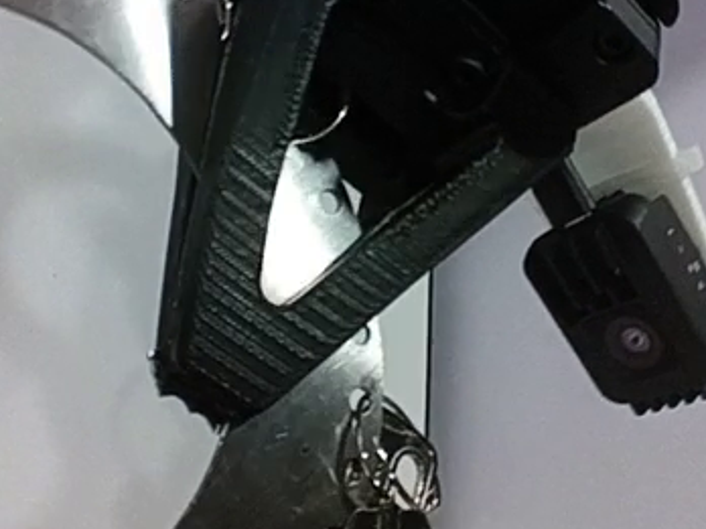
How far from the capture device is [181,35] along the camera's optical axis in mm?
104

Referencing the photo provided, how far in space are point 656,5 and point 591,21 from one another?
1.6 centimetres

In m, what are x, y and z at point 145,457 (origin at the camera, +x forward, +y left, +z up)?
(0.413, 0.130, -0.122)

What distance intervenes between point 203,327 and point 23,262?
0.317 meters

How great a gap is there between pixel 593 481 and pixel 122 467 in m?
0.436

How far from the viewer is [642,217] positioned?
14.1 cm

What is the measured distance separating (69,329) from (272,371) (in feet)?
1.069

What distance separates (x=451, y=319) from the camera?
76.3 centimetres

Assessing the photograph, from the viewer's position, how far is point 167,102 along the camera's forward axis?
0.102 meters

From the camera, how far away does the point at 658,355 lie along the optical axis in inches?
5.92

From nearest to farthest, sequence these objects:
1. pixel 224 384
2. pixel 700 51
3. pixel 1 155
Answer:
pixel 224 384
pixel 1 155
pixel 700 51

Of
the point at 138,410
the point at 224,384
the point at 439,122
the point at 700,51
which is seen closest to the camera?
the point at 224,384

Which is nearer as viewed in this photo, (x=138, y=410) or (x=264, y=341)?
(x=264, y=341)

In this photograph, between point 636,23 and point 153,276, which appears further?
point 153,276

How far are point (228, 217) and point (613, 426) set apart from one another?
615mm

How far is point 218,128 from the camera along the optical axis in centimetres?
9.8

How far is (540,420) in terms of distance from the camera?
67.0 centimetres

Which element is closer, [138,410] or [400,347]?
[138,410]

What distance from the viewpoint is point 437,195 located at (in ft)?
0.366

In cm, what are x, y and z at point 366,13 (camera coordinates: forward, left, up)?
(11.1, -0.2, 4.2)

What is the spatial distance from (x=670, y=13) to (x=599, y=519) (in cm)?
59.8

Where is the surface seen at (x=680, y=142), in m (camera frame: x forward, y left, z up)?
(0.665, -0.343, 0.122)

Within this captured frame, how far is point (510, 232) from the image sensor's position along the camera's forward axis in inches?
29.51
